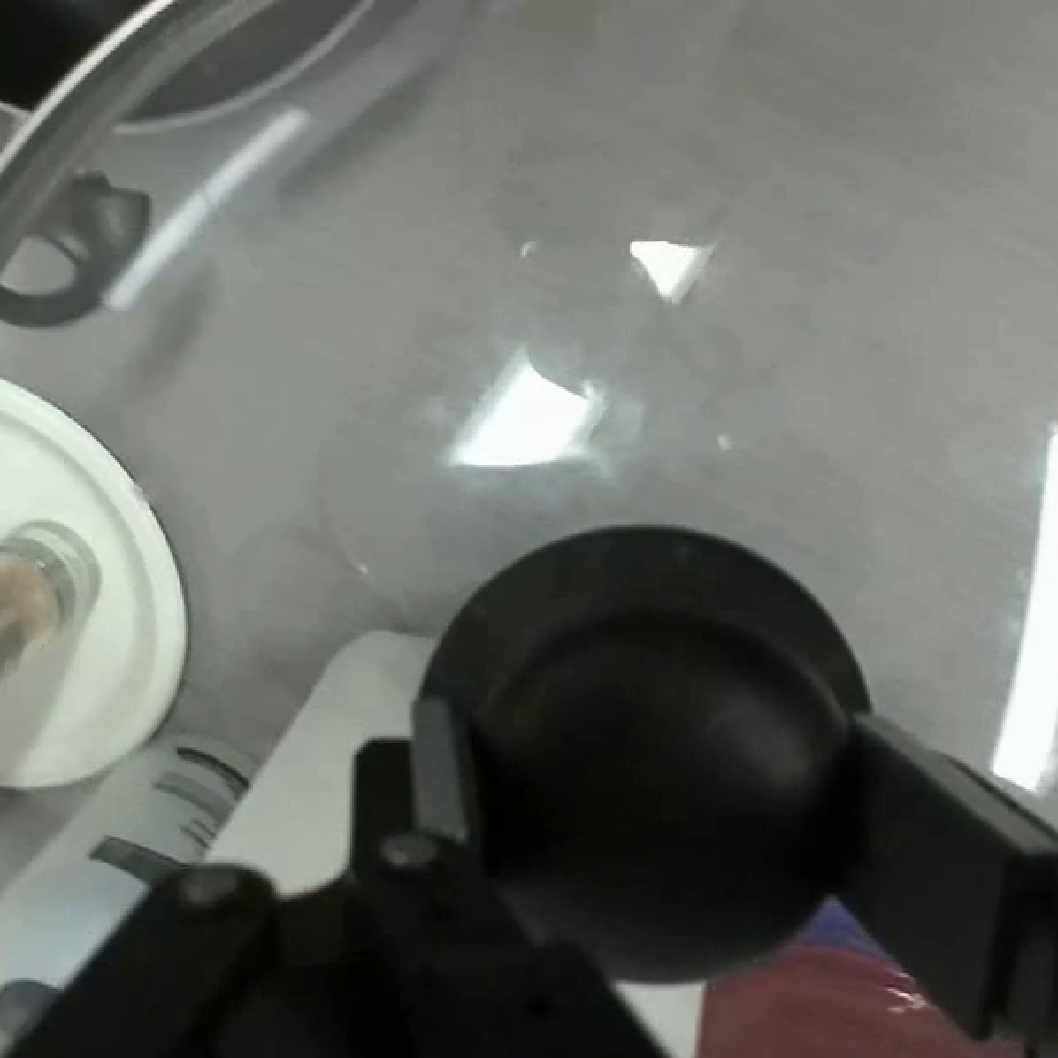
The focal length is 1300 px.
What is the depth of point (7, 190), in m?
0.197
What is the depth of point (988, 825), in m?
0.132
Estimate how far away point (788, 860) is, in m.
0.154
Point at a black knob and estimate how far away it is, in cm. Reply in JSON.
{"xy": [671, 710], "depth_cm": 15.4}
